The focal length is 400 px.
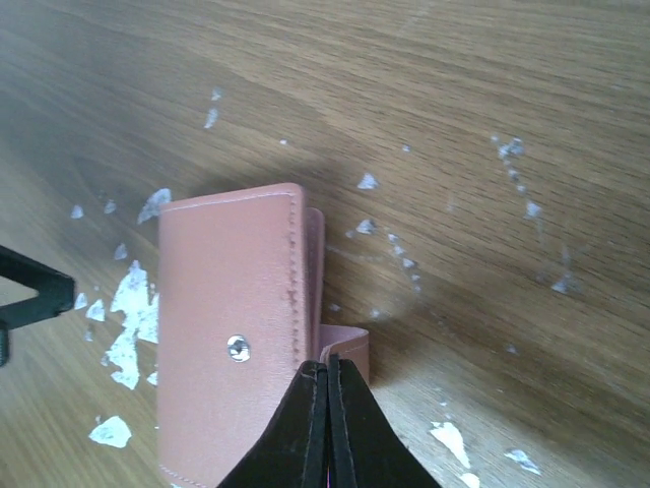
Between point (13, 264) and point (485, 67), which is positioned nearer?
point (485, 67)

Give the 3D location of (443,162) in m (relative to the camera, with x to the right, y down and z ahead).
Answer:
(0.036, -0.025, 0.121)

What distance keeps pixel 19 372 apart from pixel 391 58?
0.975 feet

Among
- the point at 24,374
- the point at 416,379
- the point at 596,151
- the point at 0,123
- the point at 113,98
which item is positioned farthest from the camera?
the point at 0,123

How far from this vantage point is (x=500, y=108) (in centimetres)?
11.3

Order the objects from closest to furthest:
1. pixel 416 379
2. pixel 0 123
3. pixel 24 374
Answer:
pixel 416 379
pixel 24 374
pixel 0 123

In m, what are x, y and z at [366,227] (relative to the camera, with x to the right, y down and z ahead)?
(0.013, -0.006, 0.134)

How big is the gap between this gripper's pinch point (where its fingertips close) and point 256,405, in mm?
41

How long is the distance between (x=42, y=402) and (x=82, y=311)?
0.07 meters

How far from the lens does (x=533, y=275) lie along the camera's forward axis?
0.351 ft

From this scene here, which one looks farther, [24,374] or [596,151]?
[24,374]

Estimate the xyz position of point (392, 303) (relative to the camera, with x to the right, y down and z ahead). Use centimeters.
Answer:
(2.1, 1.9, 12.8)

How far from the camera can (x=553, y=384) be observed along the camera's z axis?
0.339 feet

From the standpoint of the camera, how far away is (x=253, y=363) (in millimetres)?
126

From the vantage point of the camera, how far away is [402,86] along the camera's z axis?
129mm

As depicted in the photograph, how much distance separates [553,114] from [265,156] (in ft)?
0.33

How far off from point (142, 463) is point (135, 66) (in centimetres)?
20.0

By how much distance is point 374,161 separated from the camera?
133mm

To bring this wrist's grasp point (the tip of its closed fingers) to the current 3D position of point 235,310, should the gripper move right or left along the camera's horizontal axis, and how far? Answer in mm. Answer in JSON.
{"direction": "left", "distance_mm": 31}

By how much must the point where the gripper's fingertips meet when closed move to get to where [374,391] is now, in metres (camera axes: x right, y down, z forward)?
(0.015, 0.015, 0.034)

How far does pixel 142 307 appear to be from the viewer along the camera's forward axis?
0.19m

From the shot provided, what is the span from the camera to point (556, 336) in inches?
4.08

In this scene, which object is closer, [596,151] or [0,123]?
[596,151]

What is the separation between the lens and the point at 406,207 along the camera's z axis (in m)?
0.13

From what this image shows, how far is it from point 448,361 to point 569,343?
3.2 cm

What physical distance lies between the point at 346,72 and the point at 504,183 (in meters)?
0.07

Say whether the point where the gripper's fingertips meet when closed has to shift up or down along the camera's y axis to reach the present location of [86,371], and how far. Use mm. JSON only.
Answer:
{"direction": "down", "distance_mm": 37}
